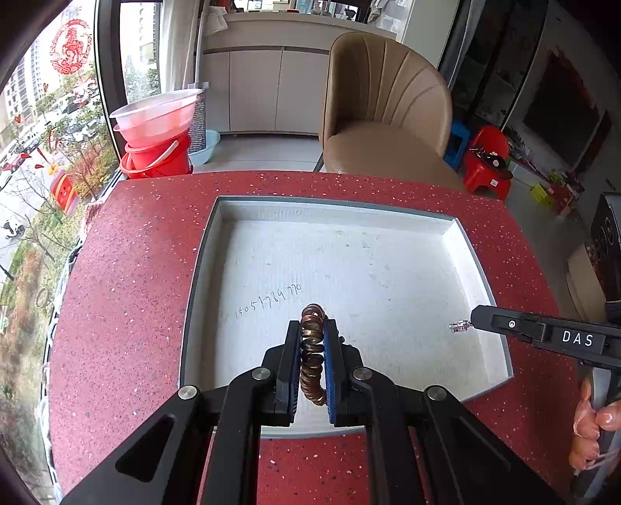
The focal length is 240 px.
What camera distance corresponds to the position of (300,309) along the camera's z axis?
0.205 meters

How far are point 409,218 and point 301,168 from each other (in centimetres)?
112.5

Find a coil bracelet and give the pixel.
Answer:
(312,349)

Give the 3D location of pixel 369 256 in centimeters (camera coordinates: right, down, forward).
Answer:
(6.0, -0.9, 24.9)

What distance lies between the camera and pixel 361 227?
0.895 ft

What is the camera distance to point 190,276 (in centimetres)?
21.0

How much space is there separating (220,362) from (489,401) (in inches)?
10.70

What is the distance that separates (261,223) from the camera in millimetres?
253

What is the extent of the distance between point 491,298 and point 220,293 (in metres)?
0.277

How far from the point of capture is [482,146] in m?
1.250

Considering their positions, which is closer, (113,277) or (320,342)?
(320,342)

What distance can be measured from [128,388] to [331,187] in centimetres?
33.1

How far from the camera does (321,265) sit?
0.234 m

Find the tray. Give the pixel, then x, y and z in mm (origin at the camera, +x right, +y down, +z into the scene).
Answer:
(204, 250), at (-95, -13, 194)

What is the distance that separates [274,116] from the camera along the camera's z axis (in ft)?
4.113

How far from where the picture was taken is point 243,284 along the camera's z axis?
0.687ft

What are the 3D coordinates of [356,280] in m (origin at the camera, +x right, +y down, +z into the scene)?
(0.042, 0.015, 0.229)

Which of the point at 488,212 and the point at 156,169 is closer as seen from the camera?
the point at 488,212

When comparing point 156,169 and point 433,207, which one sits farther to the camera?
point 156,169
